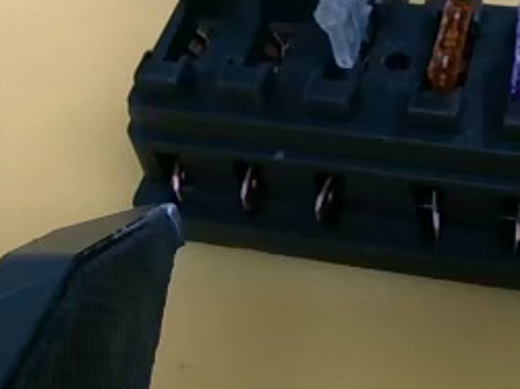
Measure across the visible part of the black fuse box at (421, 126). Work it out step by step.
Actual size ≈ 4.8 cm
Endpoints: (405, 271), (436, 0)
Apparent size = √((436 - 405)² + (271 - 0)²) = 273 px
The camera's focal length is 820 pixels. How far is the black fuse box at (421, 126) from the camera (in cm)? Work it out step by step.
Depth = focal length × actual size / apparent size = 820 × 4.8 / 273 = 14.4 cm
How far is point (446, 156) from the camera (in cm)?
13.1
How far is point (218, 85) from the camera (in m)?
0.135
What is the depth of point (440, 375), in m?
0.135
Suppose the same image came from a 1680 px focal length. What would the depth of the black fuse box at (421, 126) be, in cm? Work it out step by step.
Depth = focal length × actual size / apparent size = 1680 × 4.8 / 273 = 29.5 cm
